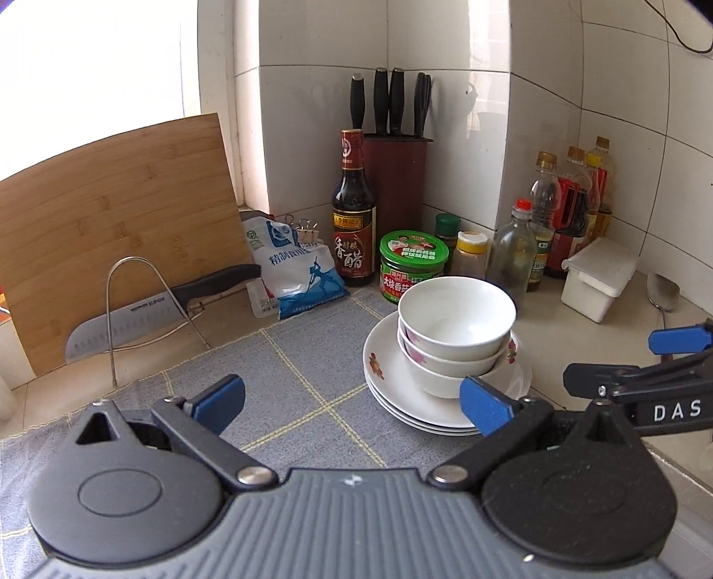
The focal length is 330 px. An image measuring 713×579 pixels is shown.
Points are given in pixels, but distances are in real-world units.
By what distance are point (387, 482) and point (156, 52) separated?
68.7cm

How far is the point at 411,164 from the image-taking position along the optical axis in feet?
1.62

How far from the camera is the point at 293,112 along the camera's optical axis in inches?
17.79

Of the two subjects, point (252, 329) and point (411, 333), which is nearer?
point (411, 333)

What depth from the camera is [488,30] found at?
1.089 ft

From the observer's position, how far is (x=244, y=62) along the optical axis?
404 millimetres

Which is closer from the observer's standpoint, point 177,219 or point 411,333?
point 411,333

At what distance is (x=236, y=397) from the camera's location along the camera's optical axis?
0.13 metres

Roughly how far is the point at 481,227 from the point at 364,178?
19.9 cm

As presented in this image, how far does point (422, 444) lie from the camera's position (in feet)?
0.96

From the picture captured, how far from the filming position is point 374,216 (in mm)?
484

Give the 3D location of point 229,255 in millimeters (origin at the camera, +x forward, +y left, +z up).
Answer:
(429, 170, 60)

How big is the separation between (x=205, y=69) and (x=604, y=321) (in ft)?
2.56

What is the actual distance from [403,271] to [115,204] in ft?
1.30

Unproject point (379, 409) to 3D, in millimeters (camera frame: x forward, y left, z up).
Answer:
(330, -26, -114)

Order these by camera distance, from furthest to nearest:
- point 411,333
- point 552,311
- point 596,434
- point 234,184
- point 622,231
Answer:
point 622,231 > point 234,184 > point 552,311 > point 411,333 > point 596,434

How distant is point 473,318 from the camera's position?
31.9 centimetres

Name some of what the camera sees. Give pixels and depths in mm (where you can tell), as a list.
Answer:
- cutting board [111,249]: 324 mm
- wire rack [110,311]
- grey checked cloth [289,383]: 361 mm
- knife block [394,178]: 494 mm
- salt bag [298,271]: 464 mm
- green-lidded jar [412,267]: 445 mm
